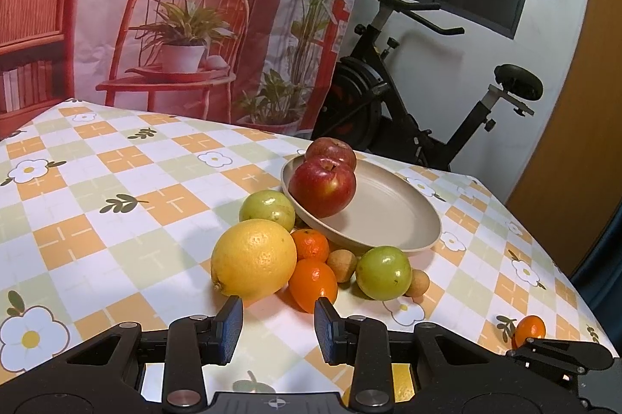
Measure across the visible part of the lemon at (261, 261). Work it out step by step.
True size ≈ 5.5 cm
Endpoints: (213, 249), (293, 269)
Apparent size = √((293 - 213)² + (269 - 249)²) = 82 px
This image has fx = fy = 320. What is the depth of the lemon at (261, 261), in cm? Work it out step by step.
Depth = focal length × true size / apparent size = 320 × 5.5 / 82 = 21.5 cm
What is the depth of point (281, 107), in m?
1.18
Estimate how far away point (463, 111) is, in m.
1.21
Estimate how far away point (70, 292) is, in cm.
19.3
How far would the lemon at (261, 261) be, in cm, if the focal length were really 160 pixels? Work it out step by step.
Depth = focal length × true size / apparent size = 160 × 5.5 / 82 = 10.7 cm
